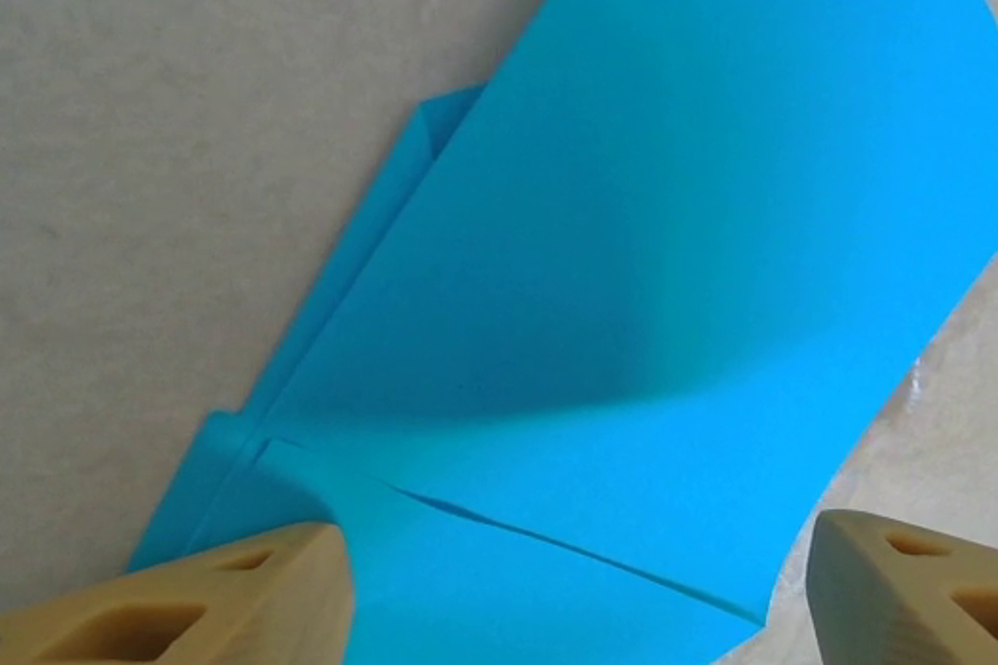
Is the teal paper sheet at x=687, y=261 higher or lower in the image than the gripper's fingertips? higher
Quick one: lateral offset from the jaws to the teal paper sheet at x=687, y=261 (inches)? right: 0.7
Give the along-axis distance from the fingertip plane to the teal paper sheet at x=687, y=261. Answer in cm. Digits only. 3.0
